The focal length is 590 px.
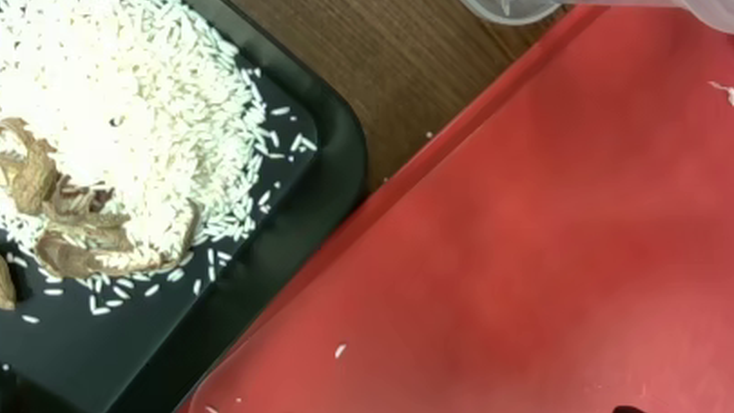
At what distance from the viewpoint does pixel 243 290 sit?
0.212m

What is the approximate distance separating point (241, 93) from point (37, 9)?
7.1cm

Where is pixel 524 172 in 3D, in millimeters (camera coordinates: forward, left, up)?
(237, -61, 13)

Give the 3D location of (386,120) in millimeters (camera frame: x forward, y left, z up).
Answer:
(223, -7, 32)

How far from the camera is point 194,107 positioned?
199mm

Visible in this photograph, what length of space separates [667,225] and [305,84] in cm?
16.4

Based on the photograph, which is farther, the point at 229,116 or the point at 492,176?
the point at 492,176

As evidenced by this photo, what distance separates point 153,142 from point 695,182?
21.6 cm

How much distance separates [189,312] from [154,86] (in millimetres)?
88

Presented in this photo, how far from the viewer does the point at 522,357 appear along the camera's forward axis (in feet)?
0.855

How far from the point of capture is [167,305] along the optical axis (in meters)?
0.223

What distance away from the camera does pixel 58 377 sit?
222mm

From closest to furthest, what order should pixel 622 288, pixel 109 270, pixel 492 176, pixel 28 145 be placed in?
pixel 28 145
pixel 109 270
pixel 492 176
pixel 622 288

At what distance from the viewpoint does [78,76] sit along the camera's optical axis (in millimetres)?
188

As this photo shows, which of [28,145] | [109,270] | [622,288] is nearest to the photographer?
[28,145]

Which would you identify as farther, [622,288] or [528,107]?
[622,288]

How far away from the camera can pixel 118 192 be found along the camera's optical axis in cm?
19.4

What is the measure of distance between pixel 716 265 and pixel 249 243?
20.3cm

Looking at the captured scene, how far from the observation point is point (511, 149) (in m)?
0.233

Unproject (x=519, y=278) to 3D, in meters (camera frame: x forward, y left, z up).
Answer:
(0.249, -0.063, -0.030)

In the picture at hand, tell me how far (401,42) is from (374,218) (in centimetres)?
6.5

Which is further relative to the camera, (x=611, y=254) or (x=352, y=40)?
(x=611, y=254)

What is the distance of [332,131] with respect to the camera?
213 mm
